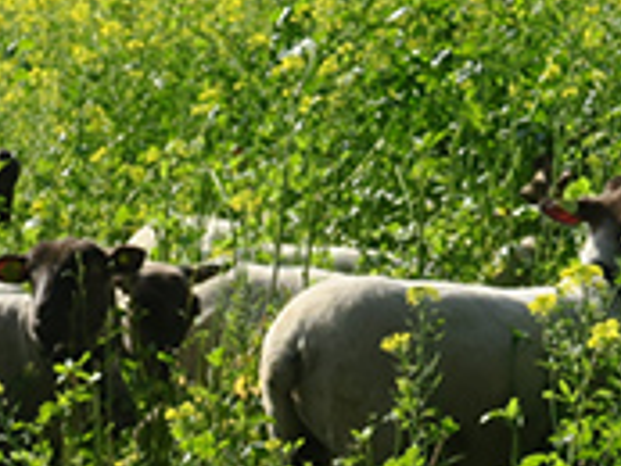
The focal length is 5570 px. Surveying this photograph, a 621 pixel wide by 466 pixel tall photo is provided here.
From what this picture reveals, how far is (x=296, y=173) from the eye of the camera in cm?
1600

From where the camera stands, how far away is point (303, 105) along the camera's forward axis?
647 inches

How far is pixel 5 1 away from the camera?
24.8 meters

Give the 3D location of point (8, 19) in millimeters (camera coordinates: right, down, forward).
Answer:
(-1332, -944, 24591)

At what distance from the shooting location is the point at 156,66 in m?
21.9

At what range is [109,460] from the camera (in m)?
12.8

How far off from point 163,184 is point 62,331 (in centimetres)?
365

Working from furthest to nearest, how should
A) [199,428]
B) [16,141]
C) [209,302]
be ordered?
[16,141]
[209,302]
[199,428]

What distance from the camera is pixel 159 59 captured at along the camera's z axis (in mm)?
21790

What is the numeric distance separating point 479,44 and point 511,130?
0.88m

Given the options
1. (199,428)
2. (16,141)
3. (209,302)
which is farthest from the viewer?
(16,141)

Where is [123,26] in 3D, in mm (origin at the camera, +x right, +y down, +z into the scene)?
(-768, -850, 22913)

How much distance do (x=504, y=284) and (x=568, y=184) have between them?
3.17 ft

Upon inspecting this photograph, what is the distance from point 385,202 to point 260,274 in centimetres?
361

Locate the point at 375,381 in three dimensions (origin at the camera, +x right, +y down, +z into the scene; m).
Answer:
(0.16, 0.36, 13.64)

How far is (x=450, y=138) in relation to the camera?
1929cm

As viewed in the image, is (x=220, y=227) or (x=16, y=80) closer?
(x=220, y=227)

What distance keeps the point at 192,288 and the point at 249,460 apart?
167cm

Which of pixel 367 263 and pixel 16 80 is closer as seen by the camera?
pixel 367 263

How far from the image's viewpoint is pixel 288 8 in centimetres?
1978

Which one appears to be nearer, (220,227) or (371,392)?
(371,392)

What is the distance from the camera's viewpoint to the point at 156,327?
44.9 ft

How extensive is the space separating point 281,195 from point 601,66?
5943 millimetres
